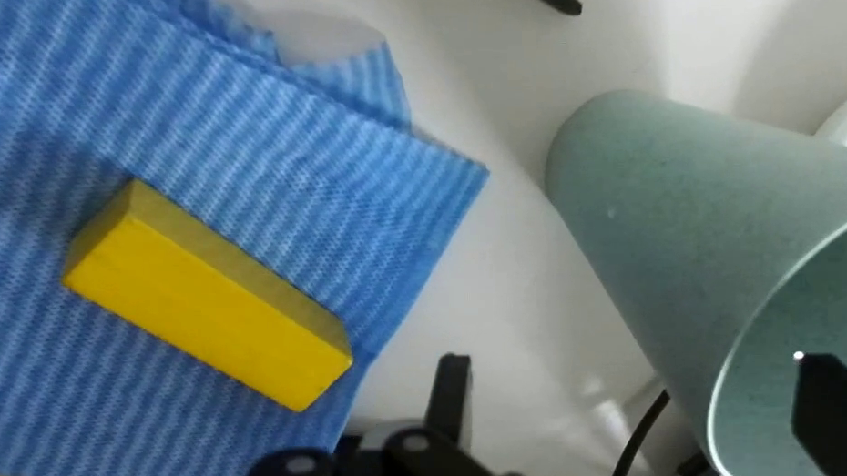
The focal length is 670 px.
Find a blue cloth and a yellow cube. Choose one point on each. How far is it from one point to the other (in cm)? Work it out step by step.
Blue cloth: at (24, 365), depth ≈ 20.7 cm
Yellow cube: at (207, 306), depth ≈ 19.4 cm
Gap across the image ≈ 6.5 cm
Depth gap = 20.7 − 19.4 = 1.3 cm
Straight-line distance = √(gap across the image² + depth gap²) = √(6.5² + 1.3²) = 6.6 cm
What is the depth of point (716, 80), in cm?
25.6
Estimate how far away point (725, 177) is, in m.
0.166
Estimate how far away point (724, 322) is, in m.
0.143
